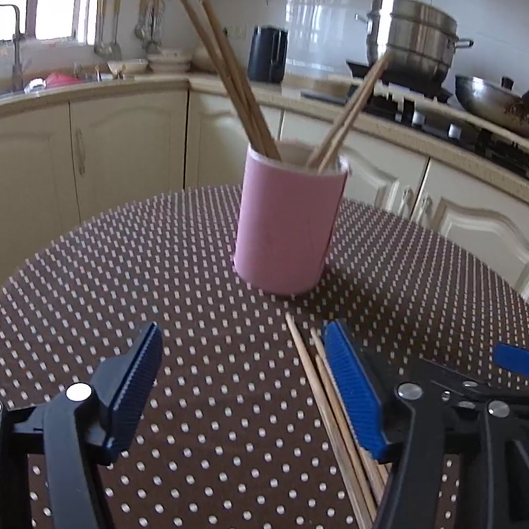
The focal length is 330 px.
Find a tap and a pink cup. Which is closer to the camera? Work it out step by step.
Tap: pixel (18, 38), depth ~ 81.6 cm
Pink cup: pixel (291, 205), depth ~ 23.3 cm
Compare the depths: 23.3 < 81.6
Closer: pink cup
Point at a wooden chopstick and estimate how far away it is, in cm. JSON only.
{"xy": [349, 476], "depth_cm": 14.3}
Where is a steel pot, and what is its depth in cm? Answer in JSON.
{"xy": [419, 38], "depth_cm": 67.7}
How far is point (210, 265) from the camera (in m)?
0.300
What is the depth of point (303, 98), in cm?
83.9
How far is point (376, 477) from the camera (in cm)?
13.9
